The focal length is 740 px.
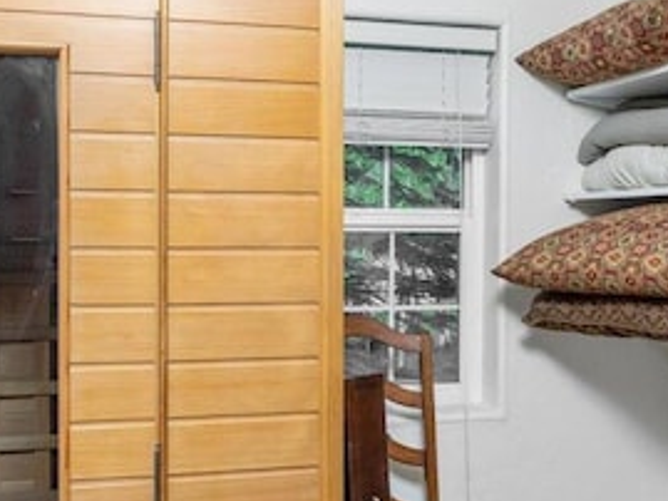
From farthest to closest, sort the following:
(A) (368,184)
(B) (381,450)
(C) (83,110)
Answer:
(A) (368,184)
(B) (381,450)
(C) (83,110)

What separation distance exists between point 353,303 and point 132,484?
1.42 metres

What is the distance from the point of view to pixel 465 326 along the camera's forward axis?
2668 mm

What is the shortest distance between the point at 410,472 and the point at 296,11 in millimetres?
1689

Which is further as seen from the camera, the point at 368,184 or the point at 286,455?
the point at 368,184

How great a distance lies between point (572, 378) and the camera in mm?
2652

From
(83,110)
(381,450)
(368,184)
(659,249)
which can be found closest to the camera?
(83,110)

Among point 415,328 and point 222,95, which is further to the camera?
point 415,328

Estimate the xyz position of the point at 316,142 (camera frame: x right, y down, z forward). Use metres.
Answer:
(-0.04, -0.19, 1.27)

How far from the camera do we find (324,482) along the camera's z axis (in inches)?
50.9

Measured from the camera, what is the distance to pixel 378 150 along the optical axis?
256 centimetres

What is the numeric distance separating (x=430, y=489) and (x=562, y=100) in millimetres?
1356

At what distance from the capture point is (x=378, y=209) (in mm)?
2557

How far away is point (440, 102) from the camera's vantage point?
254 centimetres

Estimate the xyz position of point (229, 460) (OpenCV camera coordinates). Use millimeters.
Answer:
(-179, 351, 1240)

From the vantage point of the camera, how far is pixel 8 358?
1170 mm

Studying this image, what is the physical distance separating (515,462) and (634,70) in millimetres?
1299

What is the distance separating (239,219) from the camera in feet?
4.05

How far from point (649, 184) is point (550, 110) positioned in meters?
0.47

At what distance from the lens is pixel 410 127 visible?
2.51 meters

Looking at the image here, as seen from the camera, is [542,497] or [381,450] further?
[542,497]

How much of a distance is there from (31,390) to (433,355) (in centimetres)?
166

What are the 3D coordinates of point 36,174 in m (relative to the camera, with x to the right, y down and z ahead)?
(-0.49, -0.12, 1.16)
